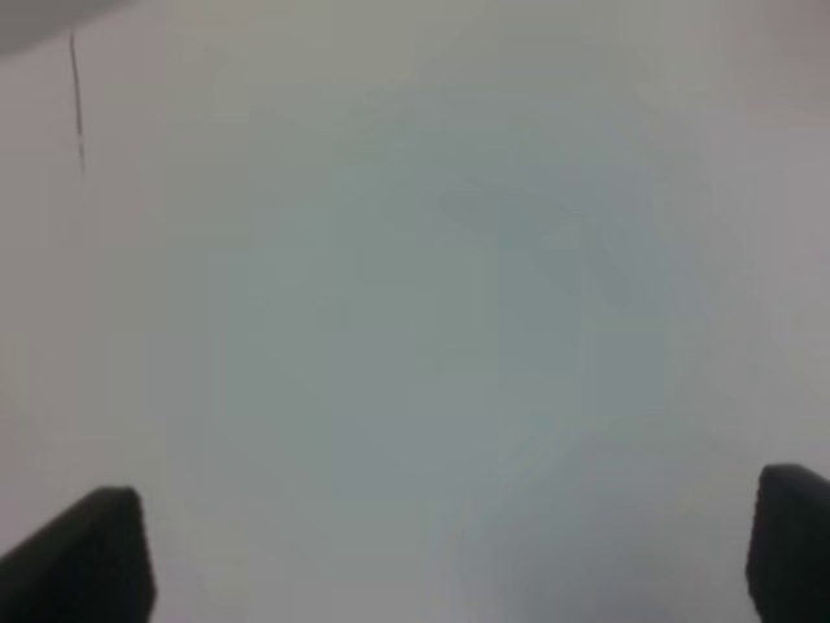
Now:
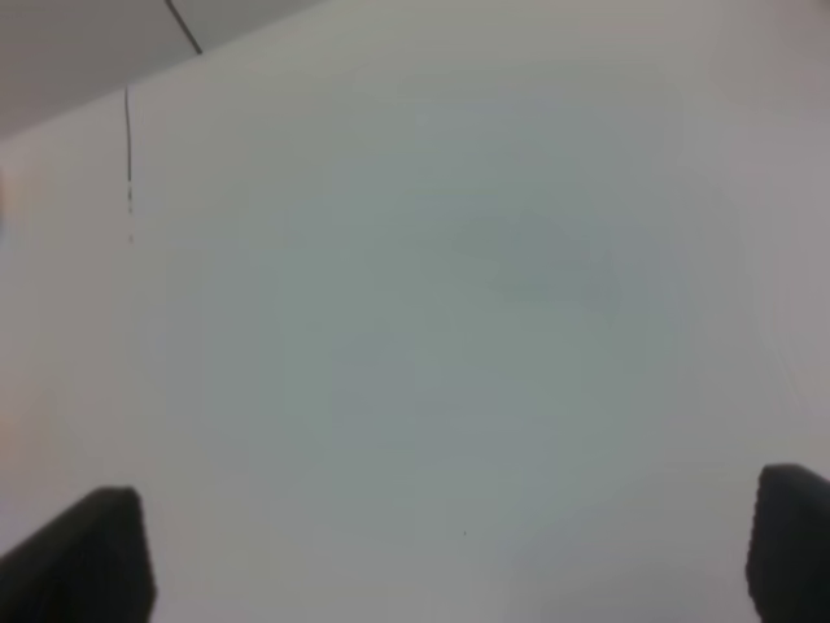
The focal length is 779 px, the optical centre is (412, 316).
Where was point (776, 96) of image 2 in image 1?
[765, 35]
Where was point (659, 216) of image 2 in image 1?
[642, 164]
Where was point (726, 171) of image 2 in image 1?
[713, 116]
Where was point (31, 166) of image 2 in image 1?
out of view
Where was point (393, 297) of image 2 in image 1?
[365, 251]
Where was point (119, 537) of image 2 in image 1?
on the gripper
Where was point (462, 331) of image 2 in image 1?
[437, 287]
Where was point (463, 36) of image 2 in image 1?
out of view
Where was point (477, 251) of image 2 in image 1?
[453, 201]
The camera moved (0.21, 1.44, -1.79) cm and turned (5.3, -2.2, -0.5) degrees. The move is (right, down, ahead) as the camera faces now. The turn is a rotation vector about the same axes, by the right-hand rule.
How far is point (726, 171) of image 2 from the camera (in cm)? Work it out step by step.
In image 1: (713, 116)
Lens distortion: small
Without the rotation = (713, 116) rotated by (-5.3, 2.2, 0.5) degrees = (743, 191)
Parallax in y = 191 - 171 = 20 px
Pixels from centre = 191 - 316 = -125 px
Depth = (focal length * move down - pixels from centre * move ahead) / parallax = (779 * 1.44 - (-125) * (-1.79)) / 20 = (1121.76 - 223.75) / 20 = 898.01 / 20 = 44.9 cm
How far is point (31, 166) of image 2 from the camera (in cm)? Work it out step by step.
In image 1: out of view, so can't triangulate
Depth: about 62.3 cm
